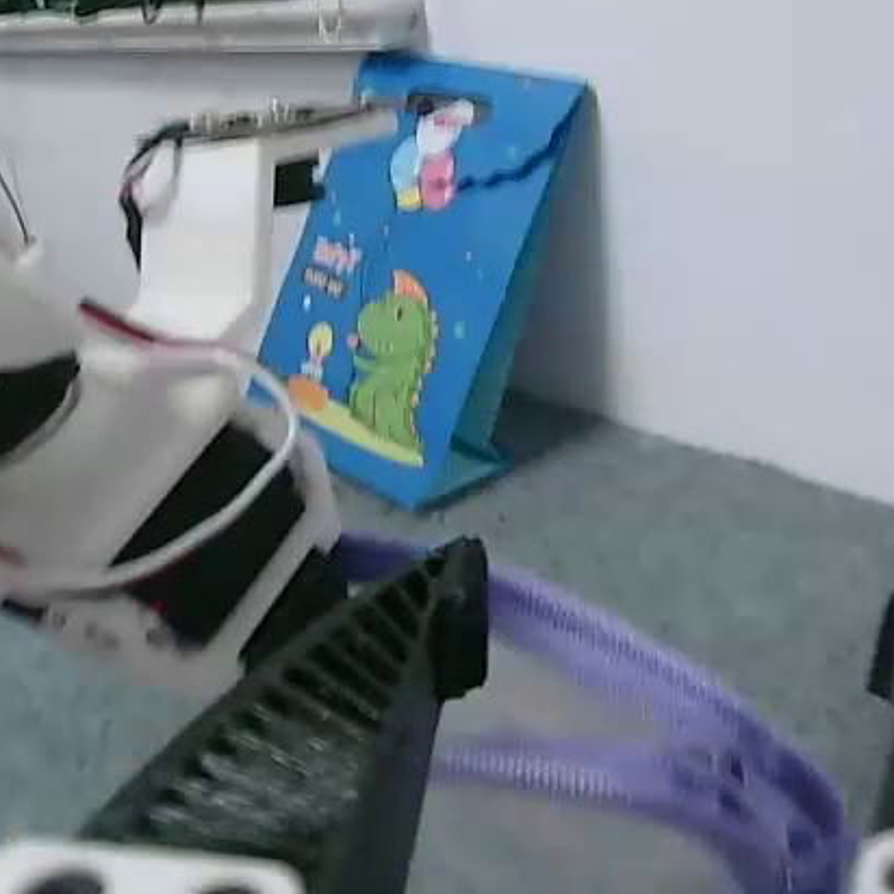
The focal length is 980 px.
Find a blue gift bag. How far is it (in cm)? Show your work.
Position in the image: (424, 287)
Edge pixels: (363, 485), (459, 64)
Apparent size = sqrt((459 - 363)^2 + (485 - 64)^2) = 432 px
True size: about 25.4 cm
Depth = focal length * true size / apparent size = 980 * 25.4 / 432 = 57.6 cm
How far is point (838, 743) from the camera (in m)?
0.388
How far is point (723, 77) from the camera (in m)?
0.489
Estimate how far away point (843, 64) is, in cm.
45.1
